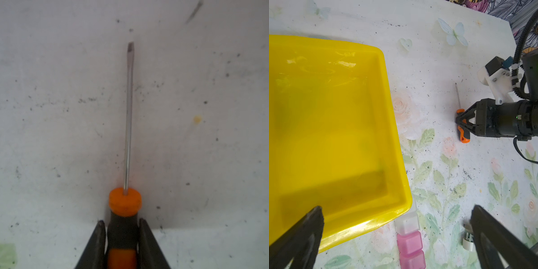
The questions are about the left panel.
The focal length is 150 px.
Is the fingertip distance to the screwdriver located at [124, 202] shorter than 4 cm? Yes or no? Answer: Yes
